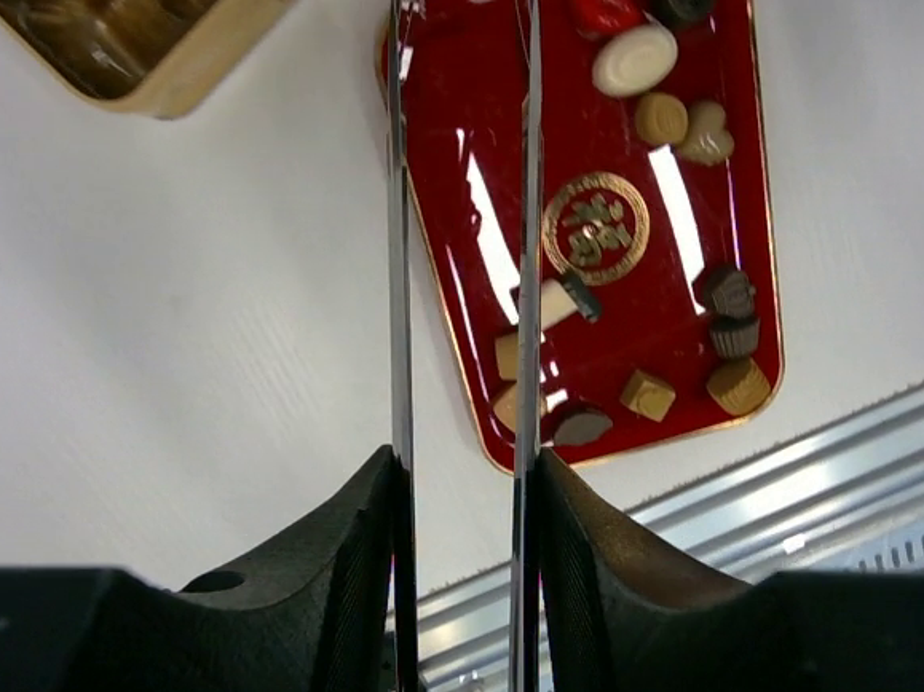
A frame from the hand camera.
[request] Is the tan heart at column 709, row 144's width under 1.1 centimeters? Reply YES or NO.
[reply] NO.
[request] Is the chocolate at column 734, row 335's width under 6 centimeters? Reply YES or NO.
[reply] YES.
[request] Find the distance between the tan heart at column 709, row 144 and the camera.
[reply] 29.7 centimeters.
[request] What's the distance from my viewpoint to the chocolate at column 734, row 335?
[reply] 32.3 centimeters.
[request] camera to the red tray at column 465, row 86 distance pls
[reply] 28.9 centimeters.
